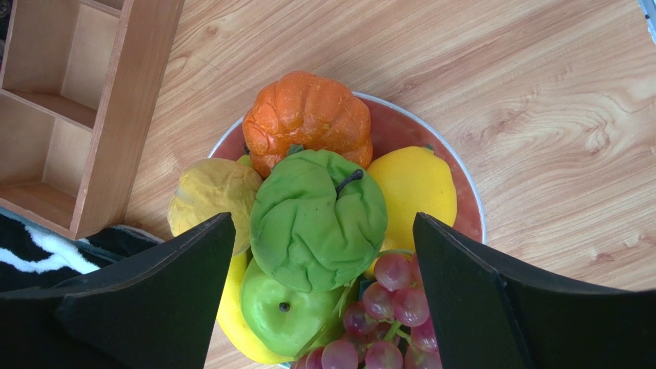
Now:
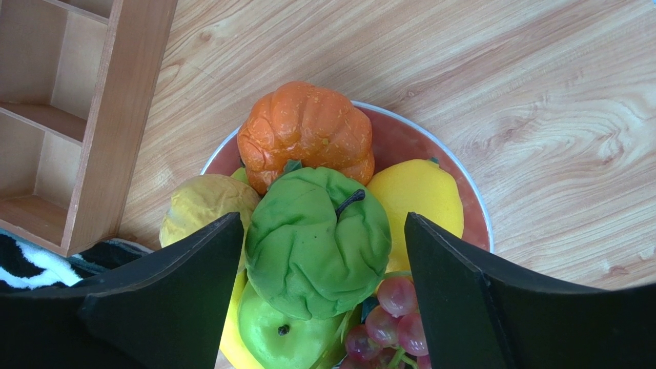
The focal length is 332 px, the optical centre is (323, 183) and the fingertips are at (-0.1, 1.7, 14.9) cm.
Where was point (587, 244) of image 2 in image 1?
[575, 232]
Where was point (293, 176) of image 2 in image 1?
[296, 156]
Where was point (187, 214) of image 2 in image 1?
[195, 192]
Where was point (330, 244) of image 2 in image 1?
[330, 216]
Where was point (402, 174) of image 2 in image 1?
[399, 159]
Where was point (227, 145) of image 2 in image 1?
[232, 133]
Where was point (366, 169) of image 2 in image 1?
[364, 154]
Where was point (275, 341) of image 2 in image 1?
[276, 318]
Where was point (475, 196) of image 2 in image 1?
[469, 184]
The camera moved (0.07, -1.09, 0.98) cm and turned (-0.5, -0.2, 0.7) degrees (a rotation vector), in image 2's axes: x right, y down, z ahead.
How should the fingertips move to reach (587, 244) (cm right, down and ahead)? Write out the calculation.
Match in image 1: (575, 232)
Lens distortion: small
With the camera's turn undone = (575, 232) rotated by (0.5, 0.2, -0.7) degrees = (577, 226)
Shift in y = 226 − 244 = -18 px
Pixels from centre = 226 − 183 = 43 px
Depth = (focal length × move down − pixels from centre × move ahead) ÷ shift = (332 × (-1.09) − 43 × 0.98) ÷ (-18) = (-361.88 − 42.14) ÷ (-18) = -404.02 ÷ (-18) = 22.4 cm
Right of the camera ≈ 18.1 cm
Down from the camera ≈ 4.2 cm
From the fingertips = (right, down, depth) − fingertips = (18.1, 4.2, 22.4) − (-0.1, 1.7, 14.9) = (18.2, 2.5, 7.5) cm
Would the fingertips close on that exact spot? no
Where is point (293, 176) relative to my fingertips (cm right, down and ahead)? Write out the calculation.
Match in image 1: (296, 156)
Lens distortion: small
With the camera's turn undone = (296, 156) rotated by (0.5, 0.2, -0.7) degrees = (297, 153)
Shift in y = 153 − 176 = -23 px
Pixels from centre = 153 − 183 = -30 px
Depth = (focal length × move down − pixels from centre × move ahead) ÷ shift = (332 × (-1.09) − (-30) × 0.98) ÷ (-23) = (-361.88 − (-29.4)) ÷ (-23) = -332.48 ÷ (-23) = 14.5 cm
Right of the camera = (x − centre x) × depth ÷ focal length = (293 − 323) × 14.5 ÷ 332 = -1.3 cm
Down from the camera = (y − centre y) × depth ÷ focal length = (176 − 183) × 14.5 ÷ 332 = -0.3 cm
From the fingertips = (right, down, depth) − fingertips = (-1.3, -0.3, 14.5) − (-0.1, 1.7, 14.9) = (-1.2, -2.0, -0.4) cm
Would the fingertips close on that exact spot? maybe
